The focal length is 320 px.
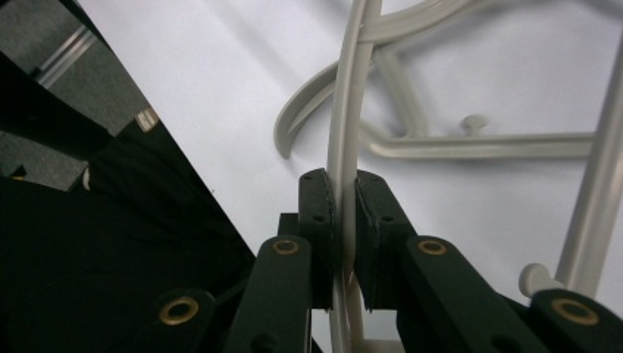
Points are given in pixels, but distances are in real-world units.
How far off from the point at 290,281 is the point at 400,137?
11.9cm

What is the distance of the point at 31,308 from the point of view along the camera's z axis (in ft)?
0.641

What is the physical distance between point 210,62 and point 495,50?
0.523 ft

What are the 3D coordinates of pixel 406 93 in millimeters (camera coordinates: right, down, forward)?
(47, -41, 158)

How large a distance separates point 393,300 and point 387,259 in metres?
0.011

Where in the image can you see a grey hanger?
(346, 133)

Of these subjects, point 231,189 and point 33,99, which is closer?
point 231,189

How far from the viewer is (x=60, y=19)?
1198 millimetres

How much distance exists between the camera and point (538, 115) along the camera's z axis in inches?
5.82

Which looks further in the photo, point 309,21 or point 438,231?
point 309,21

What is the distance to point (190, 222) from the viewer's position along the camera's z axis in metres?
0.281

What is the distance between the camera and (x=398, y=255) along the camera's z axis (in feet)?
0.250

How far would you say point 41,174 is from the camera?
113.6cm

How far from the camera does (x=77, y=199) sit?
0.264 metres

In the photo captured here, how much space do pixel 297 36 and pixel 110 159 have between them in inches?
9.14

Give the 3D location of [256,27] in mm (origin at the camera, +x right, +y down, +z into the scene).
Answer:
(-33, -91, 194)

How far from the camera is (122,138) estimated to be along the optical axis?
1.035ft

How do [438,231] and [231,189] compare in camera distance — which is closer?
[438,231]
